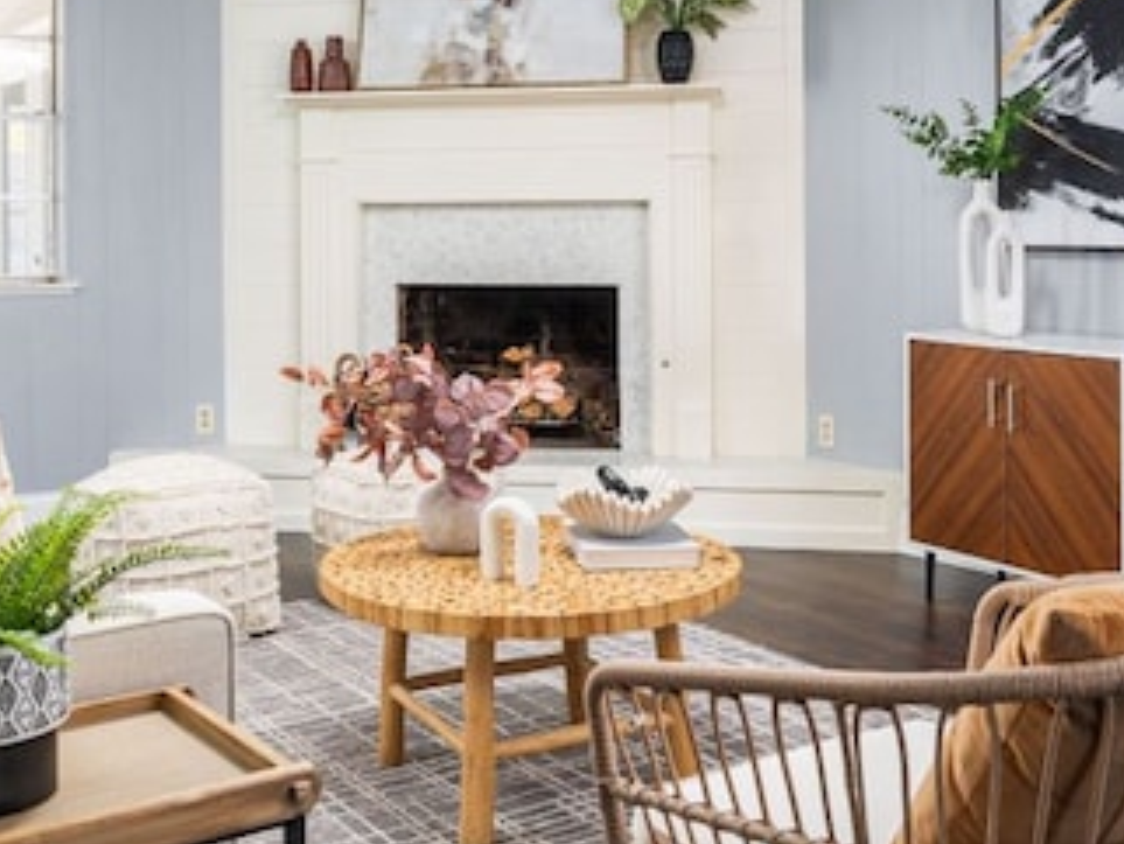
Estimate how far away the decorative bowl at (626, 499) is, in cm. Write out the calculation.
Edges: (559, 498), (690, 503)
Actual size ≈ 26.6 cm
Size in the image = √((690 - 559)² + (503 - 498)²) = 131 px
Focal length ≈ 1440 px
Depth = focal length · actual size / size in the image = 1440 · 26.6 / 131 = 292.4 cm
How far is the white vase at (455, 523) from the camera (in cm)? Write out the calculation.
Edges: (446, 480), (446, 556)
Actual size ≈ 16.0 cm
Size in the image = 556 - 480 = 76 px
Depth = focal length · actual size / size in the image = 1440 · 16.0 / 76 = 303.2 cm
